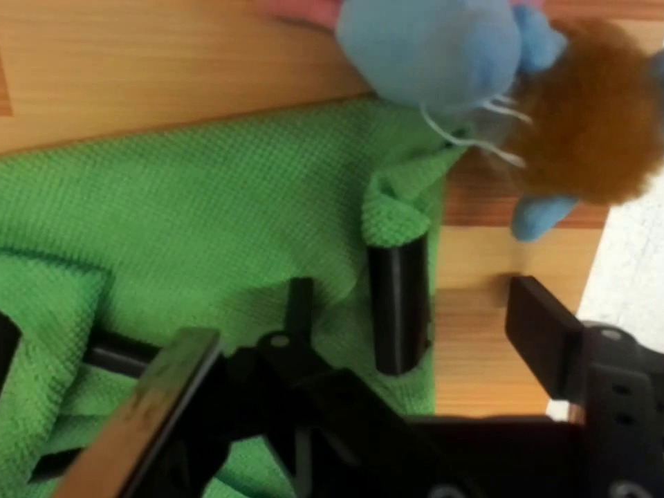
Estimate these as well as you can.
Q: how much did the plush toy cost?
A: can't tell from the photo
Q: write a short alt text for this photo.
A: a robot gripper over a green cloth and black cylindrical objects, with a plush toy nearby on a wooden surface.
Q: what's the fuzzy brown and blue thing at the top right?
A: a plush toy
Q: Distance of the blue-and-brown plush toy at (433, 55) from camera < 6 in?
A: Yes.
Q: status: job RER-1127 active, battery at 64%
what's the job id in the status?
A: RER-1127
